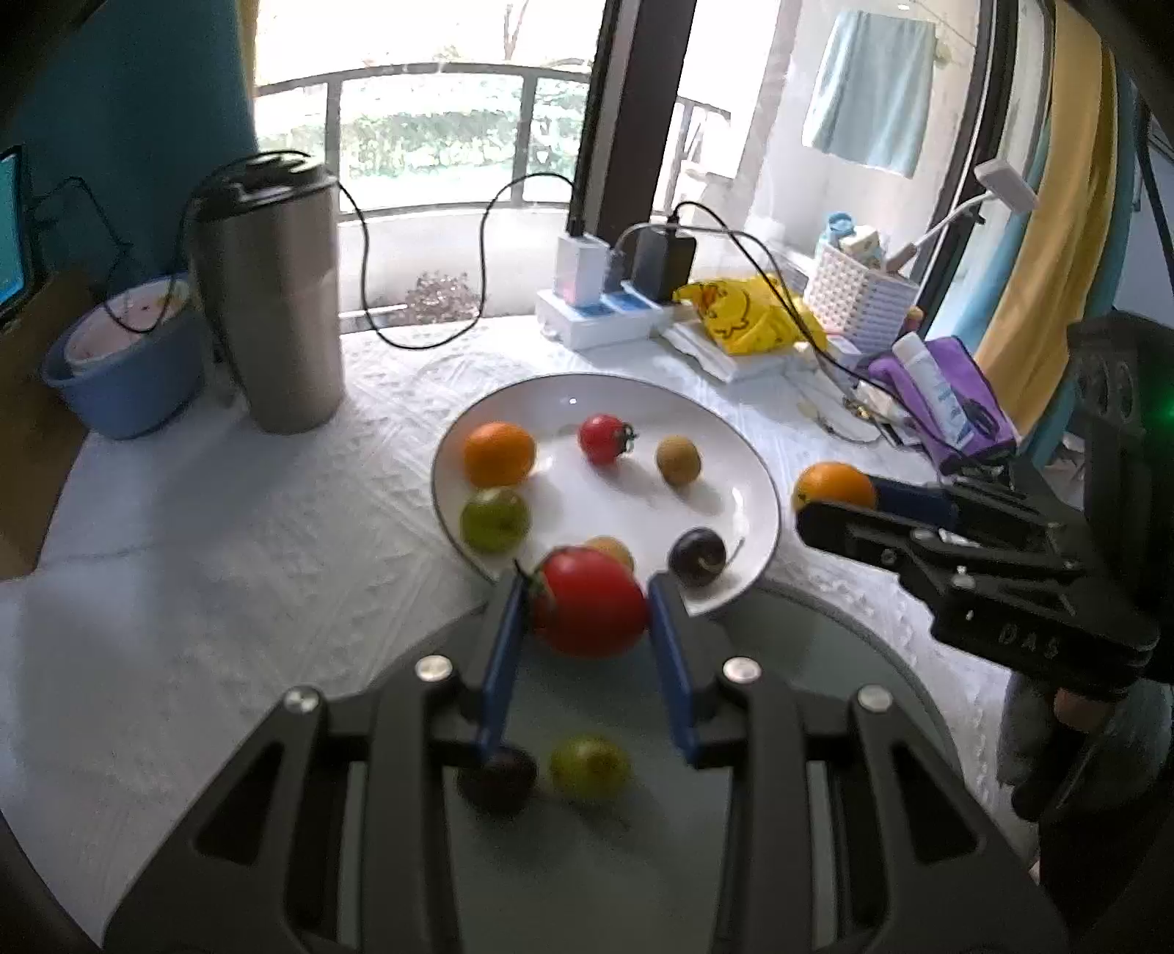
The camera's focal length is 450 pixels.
- If you stuck a marker halfway between the steel tumbler and the dark plum, which side of the marker would the steel tumbler be on, left or right?
- Left
- Which direction, right or left from the camera's perspective, does the red tomato at (591, 602) travel if someone pushes it directly away from the steel tumbler?
- Right
- If a horizontal line swept up the image from its bottom edge, which would it touch first, the green fruit at (589, 765) or the steel tumbler?
- The green fruit
- If this picture were rotated 90 degrees counterclockwise, which of the red tomato at (591, 602) or the dark plum would be further left?
- The red tomato
- If the screen darkens row by row starting at the top, which of the small tomato at (604, 439) or the red tomato at (591, 602) goes dark first?
- The small tomato
- A time-of-flight sensor at the camera times light round trips. Which gives the shorter round trip: the dark plum or the small tomato at (604, 439)?
- The dark plum
